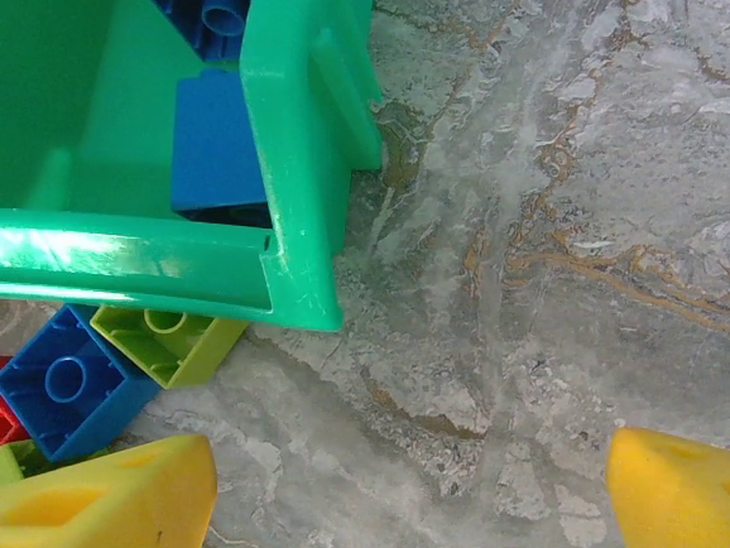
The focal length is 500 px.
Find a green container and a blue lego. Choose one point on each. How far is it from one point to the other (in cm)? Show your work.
Green container: pixel (94, 61), depth ≈ 17.6 cm
Blue lego: pixel (71, 388), depth ≈ 14.2 cm
Difference in the image plane ≈ 11.1 cm
Depth difference = 17.6 − 14.2 = 3.4 cm
Total distance = √(difference in the image plane² + depth difference²) = √(11.1² + 3.4²) = 11.6 cm
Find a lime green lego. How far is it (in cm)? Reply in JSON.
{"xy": [178, 347], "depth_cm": 14.4}
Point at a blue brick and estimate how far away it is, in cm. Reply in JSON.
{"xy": [217, 183], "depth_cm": 12.7}
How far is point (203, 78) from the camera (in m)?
0.134
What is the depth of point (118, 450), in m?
0.156
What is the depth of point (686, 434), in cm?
13.1
